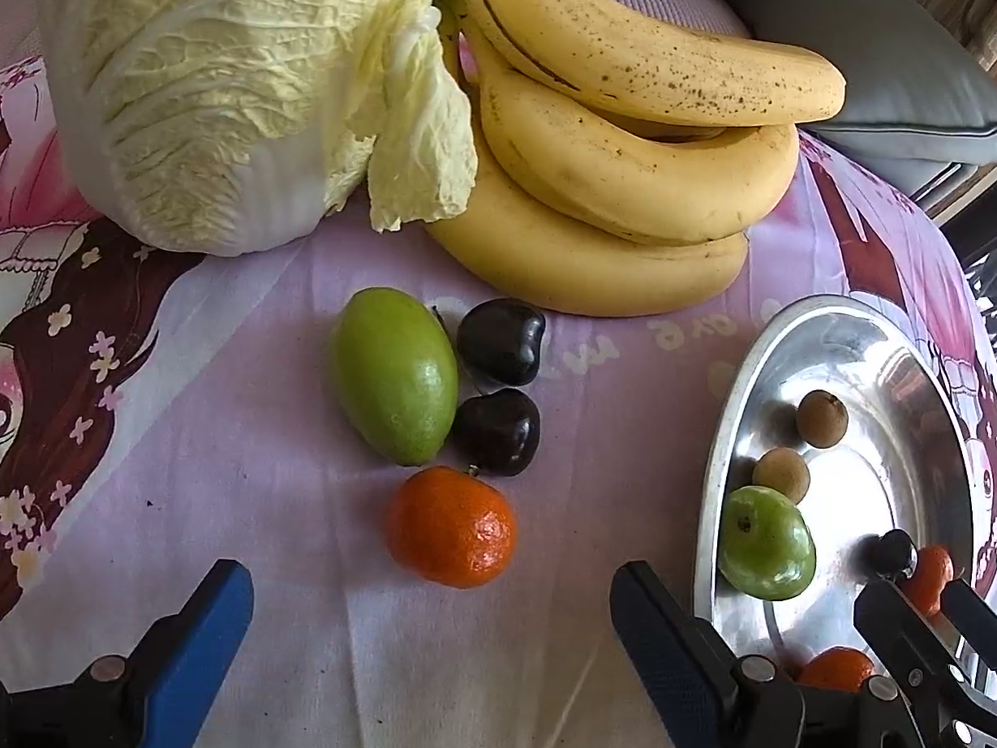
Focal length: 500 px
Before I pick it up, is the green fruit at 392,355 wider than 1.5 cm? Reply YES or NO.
YES
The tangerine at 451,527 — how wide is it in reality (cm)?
3.6 cm
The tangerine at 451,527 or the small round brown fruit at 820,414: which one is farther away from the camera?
the small round brown fruit
